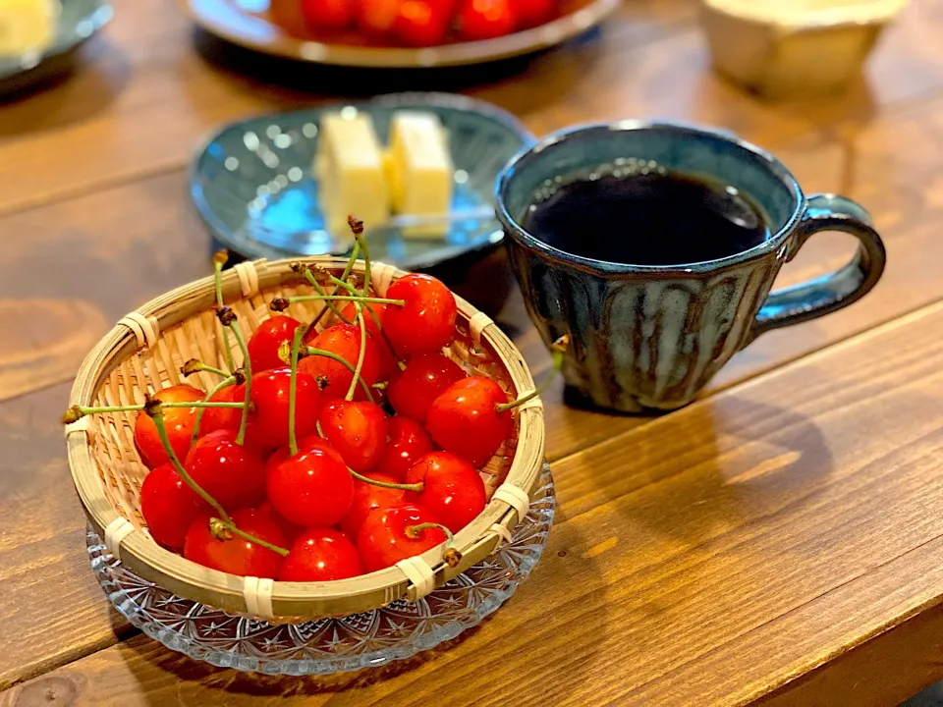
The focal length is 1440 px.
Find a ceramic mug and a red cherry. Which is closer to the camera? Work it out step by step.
Ceramic mug: at (673, 300), depth: about 42.5 cm
Red cherry: at (237, 546), depth: about 37.5 cm
Compare the depths: 37.5 < 42.5
Answer: red cherry
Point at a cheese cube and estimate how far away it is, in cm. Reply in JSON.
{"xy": [351, 173], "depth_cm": 56.6}
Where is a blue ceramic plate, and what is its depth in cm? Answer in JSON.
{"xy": [287, 190], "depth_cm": 60.1}
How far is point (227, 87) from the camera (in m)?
0.681
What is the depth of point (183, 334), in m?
0.437
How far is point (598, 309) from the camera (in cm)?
43.2
